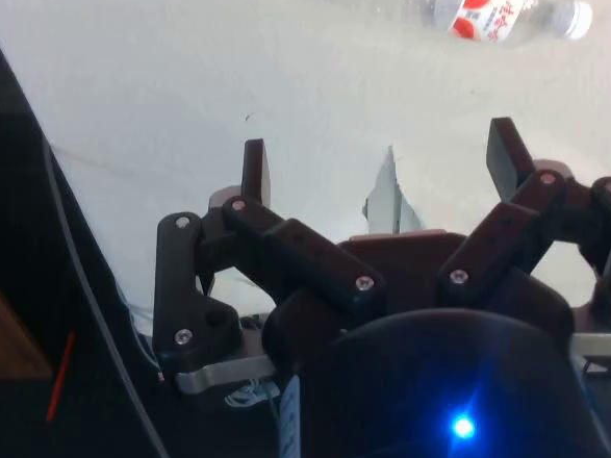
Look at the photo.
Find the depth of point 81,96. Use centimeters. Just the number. 64.0
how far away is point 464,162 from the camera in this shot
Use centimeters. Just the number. 70.2
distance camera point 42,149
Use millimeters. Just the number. 1574
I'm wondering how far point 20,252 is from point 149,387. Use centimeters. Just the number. 47.1
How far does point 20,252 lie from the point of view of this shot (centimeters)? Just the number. 136.3
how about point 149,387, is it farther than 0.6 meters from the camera yes
